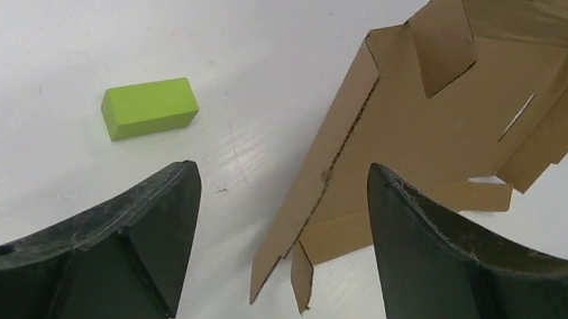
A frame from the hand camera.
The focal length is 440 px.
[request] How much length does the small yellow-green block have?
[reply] 2.1 in
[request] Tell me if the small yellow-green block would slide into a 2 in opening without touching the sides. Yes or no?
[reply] yes
